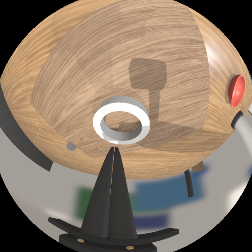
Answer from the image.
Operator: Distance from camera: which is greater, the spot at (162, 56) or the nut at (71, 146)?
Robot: nut at (71, 146)
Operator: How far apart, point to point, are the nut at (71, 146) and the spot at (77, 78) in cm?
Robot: 22.7
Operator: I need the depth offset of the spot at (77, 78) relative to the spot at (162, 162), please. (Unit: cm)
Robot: -22.6
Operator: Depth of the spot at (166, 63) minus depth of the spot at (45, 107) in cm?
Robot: -5.7
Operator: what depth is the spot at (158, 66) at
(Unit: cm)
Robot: 9.3
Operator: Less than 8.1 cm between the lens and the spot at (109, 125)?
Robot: No.
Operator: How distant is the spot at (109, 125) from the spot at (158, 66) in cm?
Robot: 14.7
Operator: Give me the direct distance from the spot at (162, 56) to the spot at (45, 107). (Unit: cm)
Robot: 27.6
